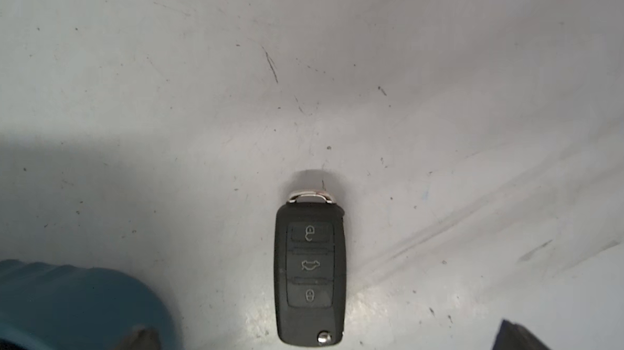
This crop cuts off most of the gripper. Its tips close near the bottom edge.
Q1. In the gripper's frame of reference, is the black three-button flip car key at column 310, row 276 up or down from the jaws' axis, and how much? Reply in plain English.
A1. The up/down move of the end effector in its own frame that lines it up with the black three-button flip car key at column 310, row 276 is 3.0 centimetres down.

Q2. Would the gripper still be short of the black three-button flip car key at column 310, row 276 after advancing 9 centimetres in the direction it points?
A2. No

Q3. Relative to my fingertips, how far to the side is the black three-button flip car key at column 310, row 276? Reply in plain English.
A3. The off-center distance of the black three-button flip car key at column 310, row 276 from the gripper centerline is 0.8 centimetres to the left.

